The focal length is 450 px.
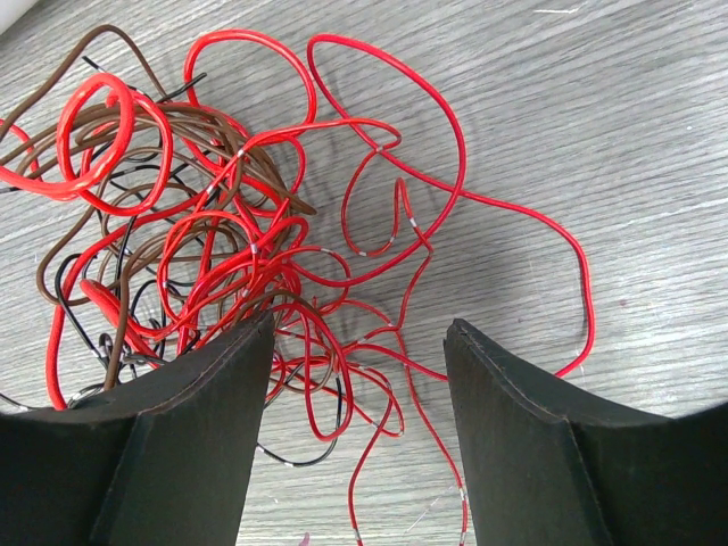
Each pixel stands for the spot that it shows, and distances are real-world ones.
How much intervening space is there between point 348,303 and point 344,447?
0.204 feet

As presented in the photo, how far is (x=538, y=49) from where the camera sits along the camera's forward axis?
14.1 cm

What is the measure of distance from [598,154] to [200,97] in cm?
14.8

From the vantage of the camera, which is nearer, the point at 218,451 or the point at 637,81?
the point at 218,451

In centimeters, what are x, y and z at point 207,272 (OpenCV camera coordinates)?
(-6.1, 0.0, 17.2)

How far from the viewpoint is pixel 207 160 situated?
0.540 feet

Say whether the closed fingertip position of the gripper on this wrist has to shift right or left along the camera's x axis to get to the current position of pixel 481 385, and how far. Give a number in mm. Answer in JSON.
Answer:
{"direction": "right", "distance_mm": 30}

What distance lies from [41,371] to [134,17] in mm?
175

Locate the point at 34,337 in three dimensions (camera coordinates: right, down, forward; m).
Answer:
(-0.166, 0.032, 0.221)

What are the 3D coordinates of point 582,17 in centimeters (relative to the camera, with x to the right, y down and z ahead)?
(6.7, -7.9, 13.7)

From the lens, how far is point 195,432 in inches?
3.27

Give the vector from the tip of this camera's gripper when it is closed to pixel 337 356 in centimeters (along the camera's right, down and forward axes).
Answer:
(-0.8, 1.4, 2.2)

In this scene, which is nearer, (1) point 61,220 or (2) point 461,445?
(2) point 461,445

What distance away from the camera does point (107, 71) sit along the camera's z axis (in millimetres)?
185

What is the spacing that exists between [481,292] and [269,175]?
8.8 cm

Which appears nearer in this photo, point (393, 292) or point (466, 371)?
point (466, 371)

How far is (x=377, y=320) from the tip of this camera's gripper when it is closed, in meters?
0.023

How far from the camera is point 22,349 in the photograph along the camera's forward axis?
8.86 inches

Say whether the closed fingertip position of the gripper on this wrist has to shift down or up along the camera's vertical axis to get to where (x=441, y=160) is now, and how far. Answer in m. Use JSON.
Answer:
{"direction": "up", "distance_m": 0.057}

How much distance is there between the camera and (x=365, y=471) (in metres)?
0.184

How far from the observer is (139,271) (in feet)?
0.645

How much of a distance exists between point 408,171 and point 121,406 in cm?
11.8

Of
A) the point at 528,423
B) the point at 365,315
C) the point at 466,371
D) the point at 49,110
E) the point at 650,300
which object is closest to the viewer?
the point at 528,423

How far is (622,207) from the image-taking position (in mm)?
142

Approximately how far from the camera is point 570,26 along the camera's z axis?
0.453ft

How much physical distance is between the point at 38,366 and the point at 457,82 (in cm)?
23.9

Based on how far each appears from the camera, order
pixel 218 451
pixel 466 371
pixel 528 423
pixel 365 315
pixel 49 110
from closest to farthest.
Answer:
pixel 528 423 → pixel 218 451 → pixel 466 371 → pixel 365 315 → pixel 49 110
